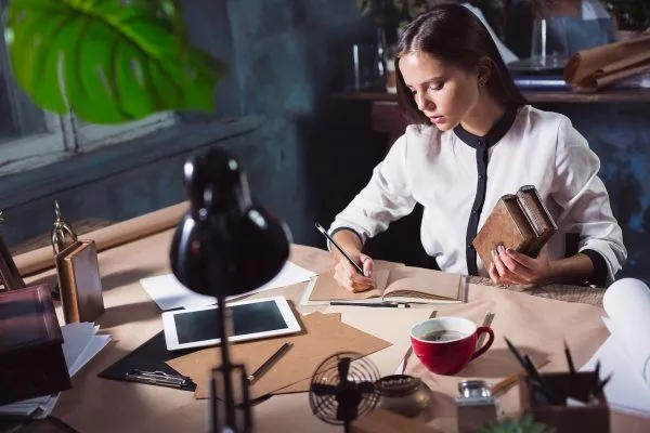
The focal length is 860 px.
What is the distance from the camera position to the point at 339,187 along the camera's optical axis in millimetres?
3309

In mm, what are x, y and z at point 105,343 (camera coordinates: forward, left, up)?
(1372, 349, -203)

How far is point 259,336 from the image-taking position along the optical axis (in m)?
1.34

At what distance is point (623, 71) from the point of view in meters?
2.57

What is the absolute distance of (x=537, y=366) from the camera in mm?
1183

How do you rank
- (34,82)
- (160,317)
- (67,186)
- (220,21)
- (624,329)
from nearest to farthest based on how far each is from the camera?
(34,82)
(624,329)
(160,317)
(67,186)
(220,21)

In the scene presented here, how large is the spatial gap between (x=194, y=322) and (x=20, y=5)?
69cm

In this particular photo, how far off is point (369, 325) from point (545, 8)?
210 centimetres

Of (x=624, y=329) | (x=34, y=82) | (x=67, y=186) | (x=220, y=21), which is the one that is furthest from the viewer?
(x=220, y=21)

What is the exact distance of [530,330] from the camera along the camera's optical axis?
1290mm

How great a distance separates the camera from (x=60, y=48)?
2.75 ft

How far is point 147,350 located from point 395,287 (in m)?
0.43

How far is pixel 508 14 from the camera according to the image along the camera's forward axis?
10.4ft

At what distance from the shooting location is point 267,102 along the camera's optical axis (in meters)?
3.00

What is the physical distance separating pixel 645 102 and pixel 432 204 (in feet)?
3.62

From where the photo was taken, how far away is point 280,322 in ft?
4.55

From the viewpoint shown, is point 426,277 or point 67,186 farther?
point 67,186

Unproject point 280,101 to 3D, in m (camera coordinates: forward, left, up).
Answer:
(3.04, 0.16, 0.41)

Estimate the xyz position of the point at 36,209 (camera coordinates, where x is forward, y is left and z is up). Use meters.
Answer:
(2.34, 0.78, 0.02)

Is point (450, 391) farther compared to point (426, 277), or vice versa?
point (426, 277)

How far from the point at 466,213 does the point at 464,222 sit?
0.06 ft

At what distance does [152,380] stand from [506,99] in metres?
0.99

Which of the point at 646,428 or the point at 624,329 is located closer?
the point at 646,428
